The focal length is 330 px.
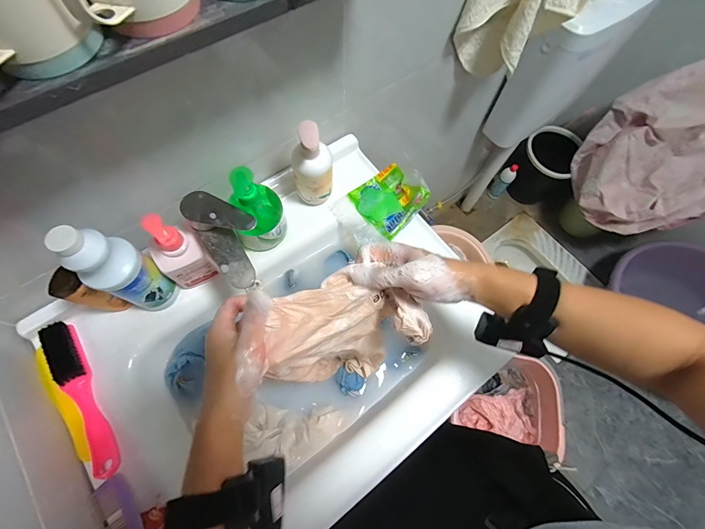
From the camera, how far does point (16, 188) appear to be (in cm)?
38.5

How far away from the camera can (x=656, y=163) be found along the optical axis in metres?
1.136

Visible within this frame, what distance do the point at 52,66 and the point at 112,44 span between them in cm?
4.3

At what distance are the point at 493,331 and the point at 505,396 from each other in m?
0.884

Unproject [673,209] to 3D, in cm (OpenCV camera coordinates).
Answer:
(106.2, -18.1, 109.3)

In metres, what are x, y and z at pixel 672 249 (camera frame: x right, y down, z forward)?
(1.247, -0.059, 1.289)

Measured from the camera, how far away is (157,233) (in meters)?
0.392

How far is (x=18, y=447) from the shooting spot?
36.7 cm

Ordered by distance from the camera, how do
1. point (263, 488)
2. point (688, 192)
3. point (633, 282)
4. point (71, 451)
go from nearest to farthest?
point (263, 488) → point (71, 451) → point (688, 192) → point (633, 282)

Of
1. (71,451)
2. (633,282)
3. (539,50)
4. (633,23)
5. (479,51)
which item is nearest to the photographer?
(71,451)

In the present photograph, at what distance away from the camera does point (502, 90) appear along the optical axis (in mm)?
877

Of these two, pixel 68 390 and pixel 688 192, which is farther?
pixel 688 192

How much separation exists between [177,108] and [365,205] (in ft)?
1.049

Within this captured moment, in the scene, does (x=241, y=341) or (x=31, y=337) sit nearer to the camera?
(x=241, y=341)

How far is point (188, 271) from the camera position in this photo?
0.473 metres

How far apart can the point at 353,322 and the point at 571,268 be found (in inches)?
59.21

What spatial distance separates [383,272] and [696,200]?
1.357m

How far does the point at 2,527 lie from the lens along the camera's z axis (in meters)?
0.309

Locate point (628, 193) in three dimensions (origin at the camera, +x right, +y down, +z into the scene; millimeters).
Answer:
(964, -249, 1154)

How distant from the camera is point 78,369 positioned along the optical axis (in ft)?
1.474

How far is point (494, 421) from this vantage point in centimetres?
103.0

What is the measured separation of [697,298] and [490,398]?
1052 millimetres

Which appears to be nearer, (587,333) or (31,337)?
(587,333)
